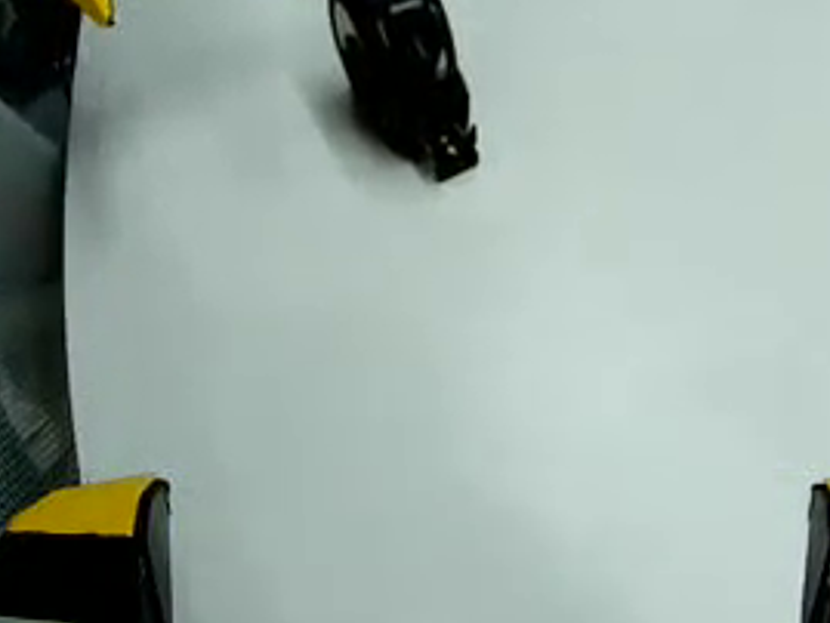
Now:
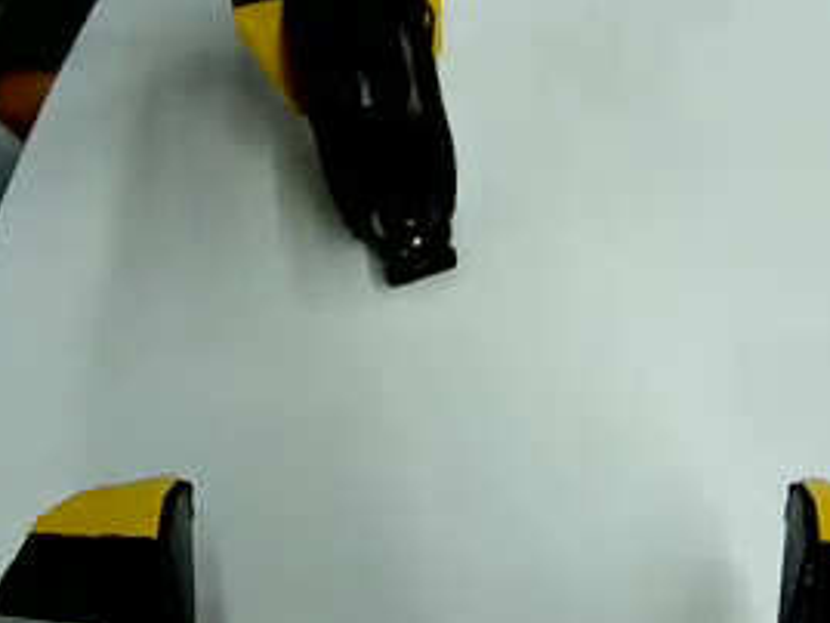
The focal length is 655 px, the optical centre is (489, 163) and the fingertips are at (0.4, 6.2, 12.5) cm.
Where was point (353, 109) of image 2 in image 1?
[411, 61]
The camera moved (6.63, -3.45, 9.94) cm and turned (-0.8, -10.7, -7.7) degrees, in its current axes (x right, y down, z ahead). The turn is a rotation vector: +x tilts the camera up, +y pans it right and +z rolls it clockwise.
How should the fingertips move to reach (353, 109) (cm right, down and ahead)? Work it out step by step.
Same point in image 1: (411, 61)
Lens distortion: small
Corrected for the turn = (411, 61) rotated by (0.8, 10.7, 7.7) degrees = (548, 51)
Disparity in x = 548 - 353 = 195 px
Pixels from centre = 548 - 489 = 59 px
Depth = (focal length * move right - pixels from centre * move ahead) / disparity = (655 * 6.63 - 59 * 9.94) / 195 = (4342.65 - 586.46) / 195 = 3756.19 / 195 = 19.3 cm
Right of the camera = (x - centre x) * depth / focal length = (353 - 489) * 19.3 / 655 = -4.0 cm
Down from the camera = (y - centre y) * depth / focal length = (109 - 163) * 19.3 / 655 = -1.6 cm
Offset = (right, down, depth) - fingertips = (-4.0, -1.6, 19.3) - (0.4, 6.2, 12.5) = (-4.4, -7.8, 6.8) cm
Is that point where the fingertips would close? no
